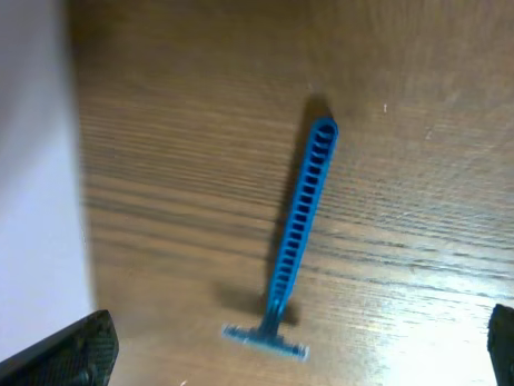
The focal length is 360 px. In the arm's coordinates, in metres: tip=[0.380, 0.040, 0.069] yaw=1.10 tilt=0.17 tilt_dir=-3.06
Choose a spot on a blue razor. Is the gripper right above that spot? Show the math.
Blue razor: pixel (262, 337)
Where the gripper would land: (305, 230)
Gap right in the picture ~ -0.021 m
Gap up in the picture ~ -0.054 m
Picture right, in the arm's axes = (cos(yaw), sin(yaw)) = (cos(1.10), sin(1.10)) = (0.454, 0.891)
Picture up, in the arm's axes = (-sin(yaw), cos(yaw)) = (-0.891, 0.454)
Move = gap right * picture right + gap up * picture up = -0.021 * (0.454, 0.891) + (-0.054) * (-0.891, 0.454) = (0.039, -0.043) m
Goal = tip + move = (0.380, 0.040) + (0.039, -0.043) = (0.419, -0.003) m
Distance to move = sqrt(0.039**2 + (-0.043)**2) = 0.058 m
Lined up (within 0.02 m)? 0.058 >= 0.02, so no
